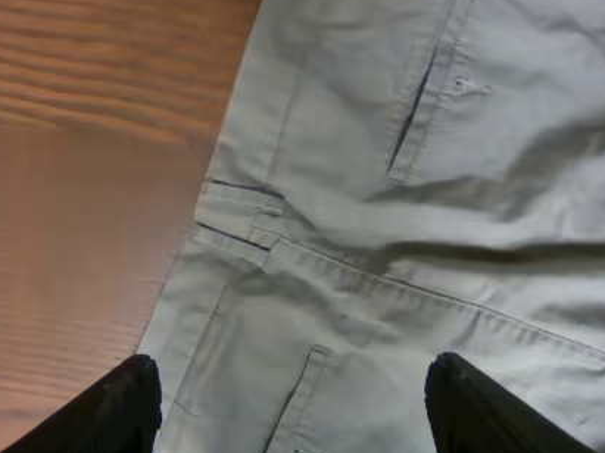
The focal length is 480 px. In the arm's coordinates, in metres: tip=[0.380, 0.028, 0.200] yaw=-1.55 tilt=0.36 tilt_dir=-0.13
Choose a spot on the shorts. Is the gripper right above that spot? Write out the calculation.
Shorts: pixel (527, 165)
Going straight down, the gripper lands at: (274, 227)
Error right in the image ≈ 0.163 m
Error up in the image ≈ 0.041 m
Image right, in the arm's axes = (cos(yaw), sin(yaw)) = (cos(-1.55), sin(-1.55)) = (0.021, -1.000)
Image up, in the arm's axes = (-sin(yaw), cos(yaw)) = (1.000, 0.021)
Move = error right × image right + error up × image up = 0.163 × (0.021, -1.000) + 0.041 × (1.000, 0.021) = (0.044, -0.162) m
Goal = tip + move = (0.380, 0.028) + (0.044, -0.162) = (0.424, -0.134) m
Distance to move = √(0.044² + (-0.162)²) = 0.168 m
Lined up (within 0.02 m)? 0.168 ≥ 0.02, so no
